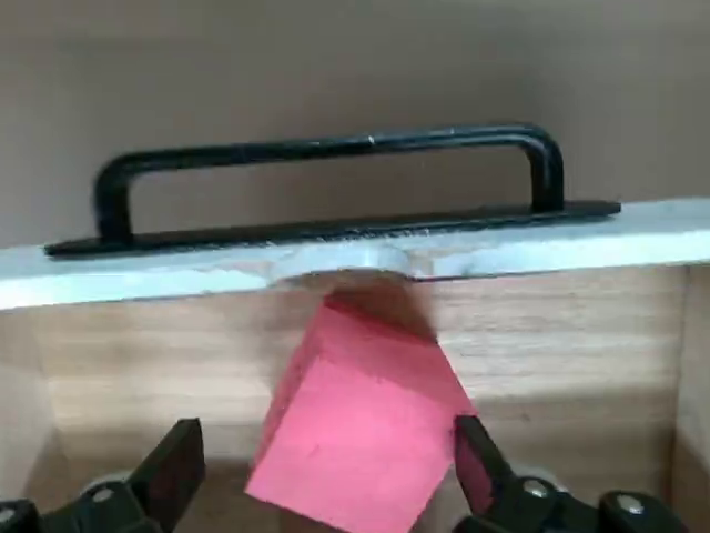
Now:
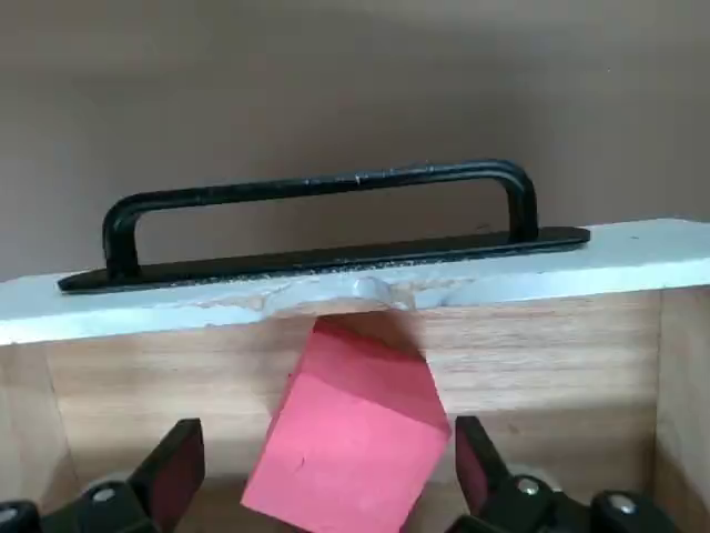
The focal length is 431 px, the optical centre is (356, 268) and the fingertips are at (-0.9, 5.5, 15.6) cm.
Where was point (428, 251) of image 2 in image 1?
[447, 220]
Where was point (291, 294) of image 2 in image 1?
[298, 262]
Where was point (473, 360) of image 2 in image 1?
[487, 343]
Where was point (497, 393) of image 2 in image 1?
[511, 379]
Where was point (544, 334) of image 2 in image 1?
[562, 317]
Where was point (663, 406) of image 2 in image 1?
[684, 395]
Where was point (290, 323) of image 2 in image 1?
[295, 300]
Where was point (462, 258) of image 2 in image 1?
[482, 227]
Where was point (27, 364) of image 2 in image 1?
[12, 336]
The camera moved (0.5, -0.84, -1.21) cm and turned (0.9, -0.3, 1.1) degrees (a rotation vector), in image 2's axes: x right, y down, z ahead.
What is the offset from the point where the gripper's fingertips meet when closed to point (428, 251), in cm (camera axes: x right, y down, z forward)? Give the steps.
Same point in image 1: (447, 220)
Lens distortion: small
Without the rotation = (447, 220) rotated by (-0.9, 0.3, -1.1) degrees = (448, 225)
Parallax in y = 225 − 251 = -26 px
Pixels from centre = 225 − 268 = -43 px
Depth = (focal length × move down − pixels from centre × move ahead) / parallax = (431 × (-0.84) − (-43) × (-1.21)) / (-26) = (-362.04 − 52.03) / (-26) = -414.07 / (-26) = 15.9 cm
Right of the camera = (x − centre x) × depth / focal length = (428 − 356) × 15.9 / 431 = 2.7 cm
Down from the camera = (y − centre y) × depth / focal length = (251 − 268) × 15.9 / 431 = -0.6 cm
Offset = (right, down, depth) − fingertips = (2.7, -0.6, 15.9) − (-0.9, 5.5, 15.6) = (3.6, -6.1, 0.3) cm
If I closed now, would that point be between the fingertips? no
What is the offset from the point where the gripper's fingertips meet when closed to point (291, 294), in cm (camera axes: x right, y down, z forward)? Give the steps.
Same point in image 1: (298, 262)
Lens distortion: small
Without the rotation = (298, 262) rotated by (-0.9, 0.3, -1.1) degrees = (300, 270)
Parallax in y = 270 − 294 = -24 px
Pixels from centre = 270 − 268 = 2 px
Depth = (focal length × move down − pixels from centre × move ahead) / parallax = (431 × (-0.84) − 2 × (-1.21)) / (-24) = (-362.04 − (-2.42)) / (-24) = -359.62 / (-24) = 15.0 cm
Right of the camera = (x − centre x) × depth / focal length = (291 − 356) × 15.0 / 431 = -2.3 cm
Down from the camera = (y − centre y) × depth / focal length = (294 − 268) × 15.0 / 431 = 0.9 cm
Offset = (right, down, depth) − fingertips = (-2.3, 0.9, 15.0) − (-0.9, 5.5, 15.6) = (-1.4, -4.6, -0.6) cm
If I closed now, would that point be between the fingertips? no
